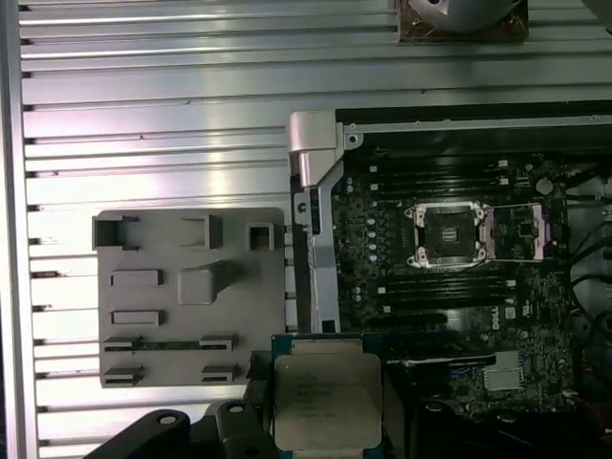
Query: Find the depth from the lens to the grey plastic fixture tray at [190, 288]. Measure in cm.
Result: 30.8 cm
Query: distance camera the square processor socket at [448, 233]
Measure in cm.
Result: 44.0 cm
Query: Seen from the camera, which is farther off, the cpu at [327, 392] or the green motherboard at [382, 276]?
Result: the green motherboard
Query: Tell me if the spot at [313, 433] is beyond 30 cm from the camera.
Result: no
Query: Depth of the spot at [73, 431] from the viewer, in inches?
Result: 17.7 in
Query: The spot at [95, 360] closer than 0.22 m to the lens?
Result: no
